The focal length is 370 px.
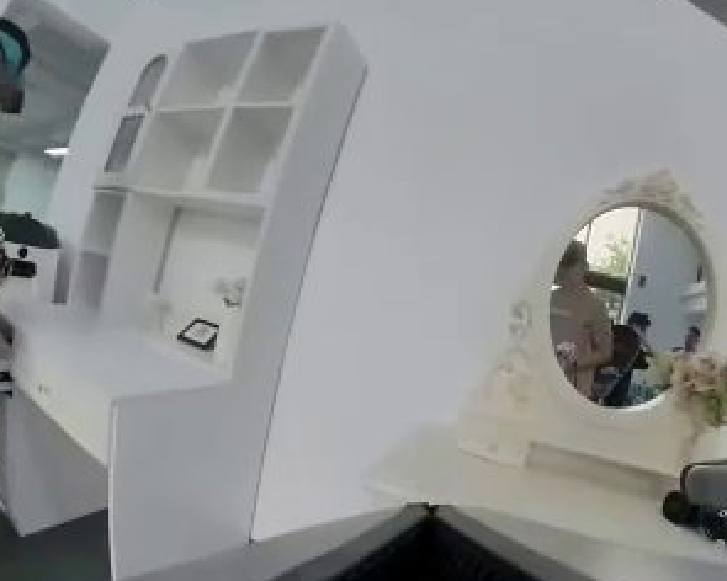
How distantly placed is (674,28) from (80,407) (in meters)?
2.018

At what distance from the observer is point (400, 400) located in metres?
1.048

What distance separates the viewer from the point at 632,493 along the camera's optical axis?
67.5cm

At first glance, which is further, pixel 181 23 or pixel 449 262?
pixel 181 23

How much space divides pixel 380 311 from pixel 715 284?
3.115ft

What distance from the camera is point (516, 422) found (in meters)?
0.878

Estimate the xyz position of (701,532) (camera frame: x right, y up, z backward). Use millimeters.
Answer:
(668, -481, -466)

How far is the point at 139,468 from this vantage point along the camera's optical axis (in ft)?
2.405

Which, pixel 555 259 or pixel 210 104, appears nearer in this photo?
pixel 555 259

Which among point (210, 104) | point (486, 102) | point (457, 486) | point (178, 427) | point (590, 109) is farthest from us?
point (210, 104)

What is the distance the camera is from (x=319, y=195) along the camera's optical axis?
1213mm

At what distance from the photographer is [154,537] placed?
0.771 metres

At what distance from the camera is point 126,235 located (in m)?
1.309

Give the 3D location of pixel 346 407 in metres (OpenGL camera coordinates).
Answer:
(-0.058, -0.358, -1.109)

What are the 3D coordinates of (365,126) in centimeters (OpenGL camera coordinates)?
(-0.1, 55.5, -122.8)

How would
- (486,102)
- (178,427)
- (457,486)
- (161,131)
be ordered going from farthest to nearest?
(161,131) > (486,102) > (178,427) > (457,486)

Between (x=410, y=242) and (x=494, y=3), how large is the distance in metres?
0.938

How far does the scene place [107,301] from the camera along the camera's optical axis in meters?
1.270

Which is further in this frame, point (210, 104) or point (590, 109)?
point (210, 104)

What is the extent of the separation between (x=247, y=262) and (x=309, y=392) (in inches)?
20.11

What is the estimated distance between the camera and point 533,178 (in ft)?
3.232

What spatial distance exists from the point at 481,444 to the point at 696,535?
1.690 feet

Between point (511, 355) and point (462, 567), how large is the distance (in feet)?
3.019
